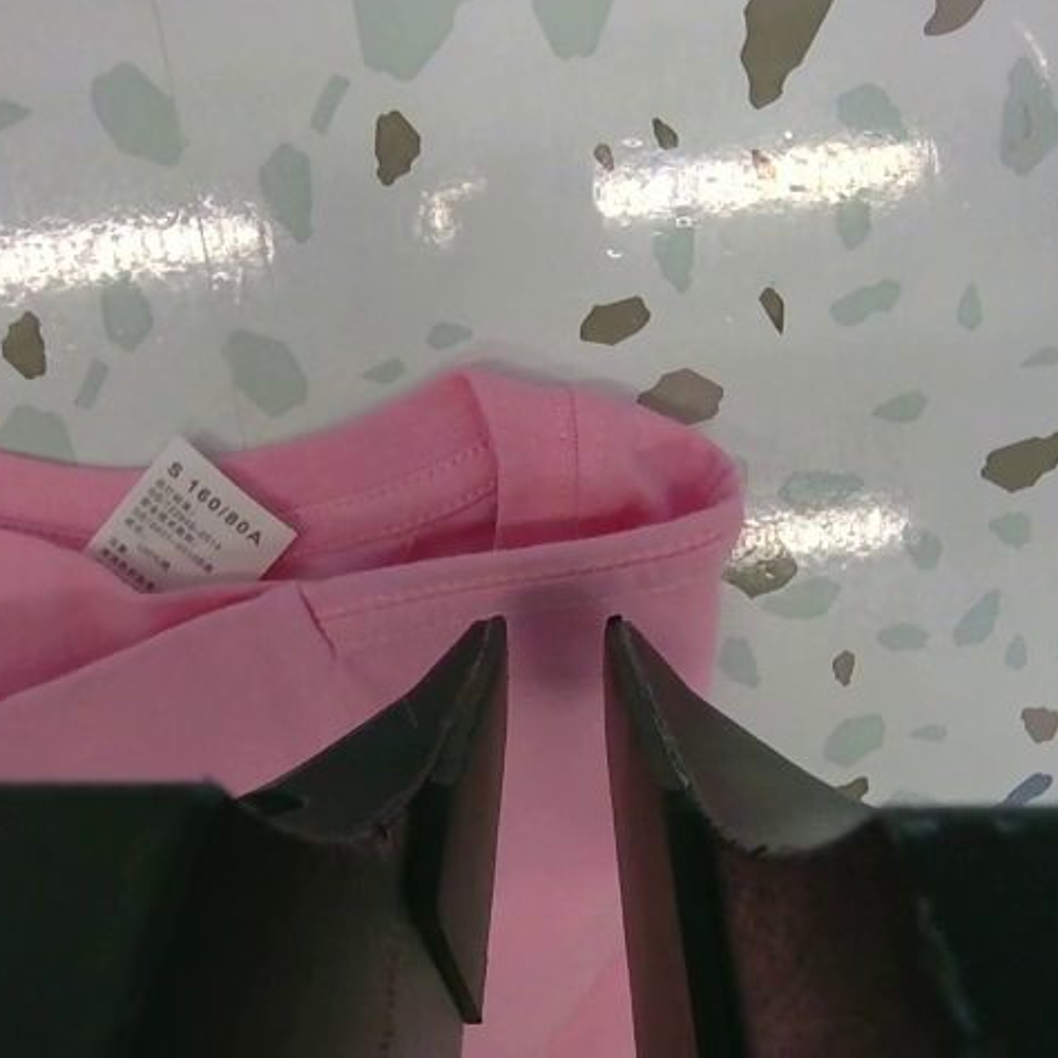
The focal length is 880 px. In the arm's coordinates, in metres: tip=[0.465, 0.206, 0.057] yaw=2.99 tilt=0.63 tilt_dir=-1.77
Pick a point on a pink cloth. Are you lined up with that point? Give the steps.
Pink cloth: pixel (554, 510)
Where the gripper would land if lowered vertically: (550, 603)
Error right in the image ≈ 0.001 m
Error up in the image ≈ 0.017 m
Image right, in the arm's axes = (cos(yaw), sin(yaw)) = (cos(2.99), sin(2.99)) = (-0.989, 0.151)
Image up, in the arm's axes = (-sin(yaw), cos(yaw)) = (-0.151, -0.989)
Move = error right × image right + error up × image up = 0.001 × (-0.989, 0.151) + 0.017 × (-0.151, -0.989) = (-0.004, -0.017) m
New position = tip + move = (0.465, 0.206) + (-0.004, -0.017) = (0.461, 0.189) m
Distance to move = √((-0.004)² + (-0.017)²) = 0.017 m
Lined up (within 0.02 m)? 0.017 < 0.02, so yes
